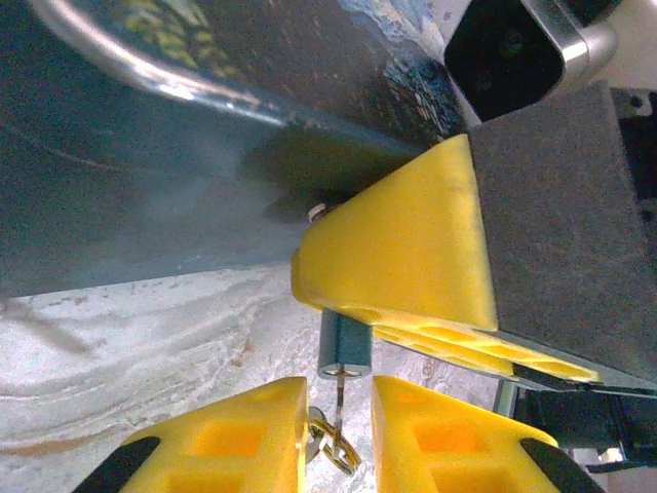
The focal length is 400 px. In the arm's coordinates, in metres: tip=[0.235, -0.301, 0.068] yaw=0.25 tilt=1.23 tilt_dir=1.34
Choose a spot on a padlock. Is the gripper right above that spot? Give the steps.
Padlock: pixel (344, 344)
Spot straight below the gripper: (339, 398)
Offset right in the image ≈ -0.008 m
Offset up in the image ≈ 0.009 m
Image right, in the arm's axes = (cos(yaw), sin(yaw)) = (cos(0.25), sin(0.25)) = (0.969, 0.247)
Image up, in the arm's axes = (-sin(yaw), cos(yaw)) = (-0.247, 0.969)
Move = offset right × image right + offset up × image up = -0.008 × (0.969, 0.247) + 0.009 × (-0.247, 0.969) = (-0.010, 0.007) m
New position = tip + move = (0.235, -0.301) + (-0.010, 0.007) = (0.225, -0.294) m
Length of the move = √((-0.010)² + 0.007²) = 0.012 m
Lined up (within 0.02 m)? 0.012 < 0.02, so yes
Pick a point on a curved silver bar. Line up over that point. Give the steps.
Curved silver bar: pixel (133, 64)
Spot straight below the gripper: (339, 398)
Offset right in the image ≈ -0.070 m
Offset up in the image ≈ 0.020 m
Image right, in the arm's axes = (cos(yaw), sin(yaw)) = (cos(0.25), sin(0.25)) = (0.969, 0.247)
Image up, in the arm's axes = (-sin(yaw), cos(yaw)) = (-0.247, 0.969)
Move = offset right × image right + offset up × image up = -0.070 × (0.969, 0.247) + 0.020 × (-0.247, 0.969) = (-0.073, 0.002) m
New position = tip + move = (0.235, -0.301) + (-0.073, 0.002) = (0.162, -0.299) m
Length of the move = √((-0.073)² + 0.002²) = 0.073 m
Already lined up (within 0.02 m)? 0.073 ≥ 0.02, so no
